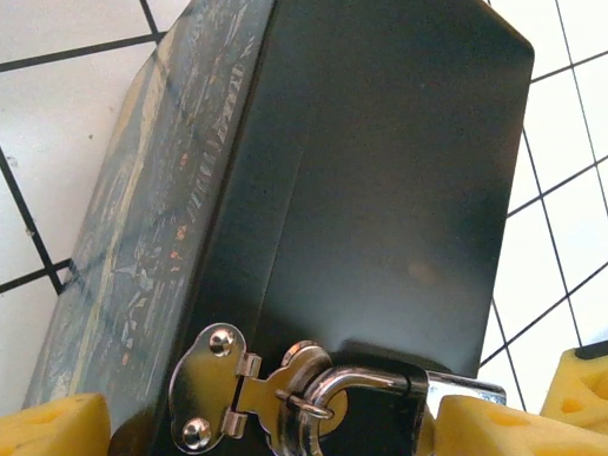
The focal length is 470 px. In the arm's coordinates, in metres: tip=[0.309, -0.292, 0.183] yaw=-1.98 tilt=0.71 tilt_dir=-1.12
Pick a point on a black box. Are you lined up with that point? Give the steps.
Black box: pixel (308, 172)
Going straight down, the gripper lands at: (272, 418)
Error right in the picture ≈ 0.007 m
Error up in the picture ≈ 0.050 m
Picture right, in the arm's axes = (cos(yaw), sin(yaw)) = (cos(-1.98), sin(-1.98)) = (-0.398, -0.917)
Picture up, in the arm's axes = (-sin(yaw), cos(yaw)) = (0.917, -0.398)
Move = error right × picture right + error up × picture up = 0.007 × (-0.398, -0.917) + 0.050 × (0.917, -0.398) = (0.043, -0.026) m
New position = tip + move = (0.309, -0.292) + (0.043, -0.026) = (0.352, -0.318) m
Distance to move = √(0.043² + (-0.026)²) = 0.050 m
Lined up (within 0.02 m)? 0.050 ≥ 0.02, so no
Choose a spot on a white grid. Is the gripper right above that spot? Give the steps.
White grid: pixel (17, 58)
Going straight down, the gripper lands at: (272, 418)
Error right in the picture ≈ -0.047 m
Error up in the picture ≈ 0.136 m
Picture right, in the arm's axes = (cos(yaw), sin(yaw)) = (cos(-1.98), sin(-1.98)) = (-0.398, -0.917)
Picture up, in the arm's axes = (-sin(yaw), cos(yaw)) = (0.917, -0.398)
Move = error right × picture right + error up × picture up = -0.047 × (-0.398, -0.917) + 0.136 × (0.917, -0.398) = (0.143, -0.011) m
New position = tip + move = (0.309, -0.292) + (0.143, -0.011) = (0.452, -0.303) m
Distance to move = √(0.143² + (-0.011)²) = 0.143 m
Lined up (within 0.02 m)? 0.143 ≥ 0.02, so no
